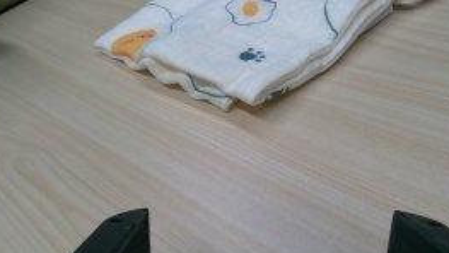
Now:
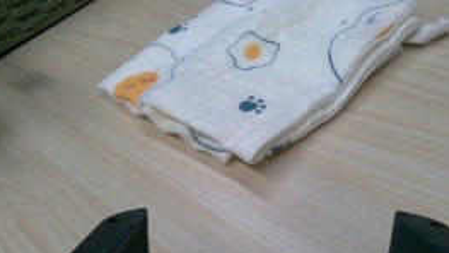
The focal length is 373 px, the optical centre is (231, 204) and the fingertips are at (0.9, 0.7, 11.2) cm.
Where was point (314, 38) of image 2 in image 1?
out of view
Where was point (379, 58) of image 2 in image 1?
[372, 16]
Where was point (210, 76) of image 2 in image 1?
[210, 29]
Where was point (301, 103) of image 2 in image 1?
[299, 52]
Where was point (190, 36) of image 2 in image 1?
out of view
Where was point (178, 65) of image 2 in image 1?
[177, 21]
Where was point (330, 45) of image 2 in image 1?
[325, 3]
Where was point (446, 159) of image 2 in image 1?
[436, 103]
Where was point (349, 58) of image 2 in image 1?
[344, 13]
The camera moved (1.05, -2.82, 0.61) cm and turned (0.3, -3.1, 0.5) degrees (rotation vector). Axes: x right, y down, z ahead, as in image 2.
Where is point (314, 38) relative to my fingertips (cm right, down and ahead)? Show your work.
In image 1: out of view, so can't triangulate
Depth ~ 21.8 cm
Right of the camera = (x - centre x) * depth / focal length = (314 - 231) * 21.8 / 373 = 4.9 cm
Down from the camera = (y - centre y) * depth / focal length = (38 - 204) * 21.8 / 373 = -9.7 cm
Offset = (right, down, depth) - fingertips = (4.9, -9.7, 21.8) - (0.9, 0.7, 11.2) = (4.0, -10.4, 10.6) cm
Between the fingers? no
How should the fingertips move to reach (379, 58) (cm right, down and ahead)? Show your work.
In image 1: (372, 16)
Lens distortion: small
Without the rotation = (372, 16) rotated by (-0.3, 3.1, -0.5) degrees = (393, 13)
Parallax in y = 13 - 58 = -45 px
Pixels from centre = 13 - 204 = -191 px
Depth = (focal length * move down - pixels from centre * move ahead) / parallax = (373 * (-2.82) - (-191) * 0.61) / (-45) = (-1051.86 - (-116.51)) / (-45) = -935.35 / (-45) = 20.8 cm
Right of the camera = (x - centre x) * depth / focal length = (379 - 231) * 20.8 / 373 = 8.3 cm
Down from the camera = (y - centre y) * depth / focal length = (58 - 204) * 20.8 / 373 = -8.1 cm
Offset = (right, down, depth) - fingertips = (8.3, -8.1, 20.8) - (0.9, 0.7, 11.2) = (7.4, -8.8, 9.6) cm
Between the fingers? no
